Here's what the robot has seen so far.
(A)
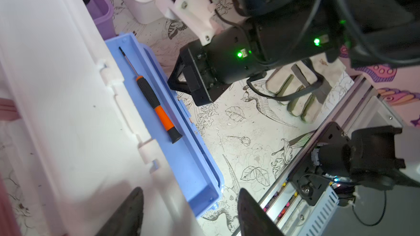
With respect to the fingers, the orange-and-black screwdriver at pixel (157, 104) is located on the left.
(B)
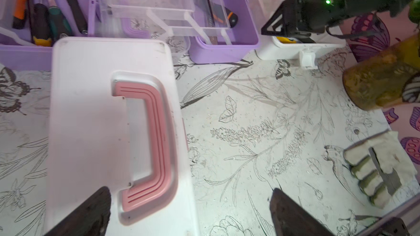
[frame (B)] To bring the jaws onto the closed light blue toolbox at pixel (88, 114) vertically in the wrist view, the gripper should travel 4 mm up.
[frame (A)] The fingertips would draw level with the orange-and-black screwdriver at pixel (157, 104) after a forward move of 161 mm.
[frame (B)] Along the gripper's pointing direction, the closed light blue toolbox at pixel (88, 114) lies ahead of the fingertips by 86 mm.
